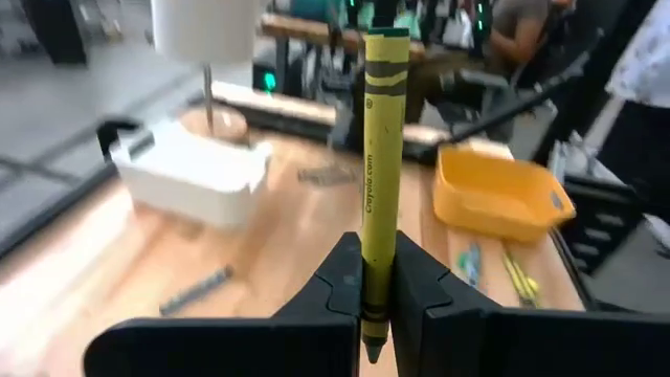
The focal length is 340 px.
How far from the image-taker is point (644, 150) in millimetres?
2084

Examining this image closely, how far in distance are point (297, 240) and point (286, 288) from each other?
8.4 centimetres

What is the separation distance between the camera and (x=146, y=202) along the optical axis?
1.602 ft

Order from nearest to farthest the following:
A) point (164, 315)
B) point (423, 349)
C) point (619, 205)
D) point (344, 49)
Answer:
point (423, 349) → point (164, 315) → point (619, 205) → point (344, 49)

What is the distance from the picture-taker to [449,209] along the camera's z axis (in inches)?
21.23

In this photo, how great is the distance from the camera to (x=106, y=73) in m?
2.938

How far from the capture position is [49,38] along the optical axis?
2.806 m

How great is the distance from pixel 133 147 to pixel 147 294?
22.9 cm

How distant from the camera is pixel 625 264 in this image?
75.99 inches

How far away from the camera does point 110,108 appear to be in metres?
2.476

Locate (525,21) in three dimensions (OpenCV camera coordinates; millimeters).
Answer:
(913, -826, 1632)

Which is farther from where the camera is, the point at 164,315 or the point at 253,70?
the point at 253,70

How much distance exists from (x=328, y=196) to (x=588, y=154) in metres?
2.846

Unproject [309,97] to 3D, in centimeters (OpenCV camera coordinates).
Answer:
(-21.1, -70.6, 256.6)

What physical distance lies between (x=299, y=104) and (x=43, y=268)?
605 millimetres

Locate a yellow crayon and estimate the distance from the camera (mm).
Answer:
[382, 157], 76 mm

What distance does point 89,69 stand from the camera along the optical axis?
2.965 meters

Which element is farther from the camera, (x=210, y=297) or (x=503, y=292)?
(x=503, y=292)
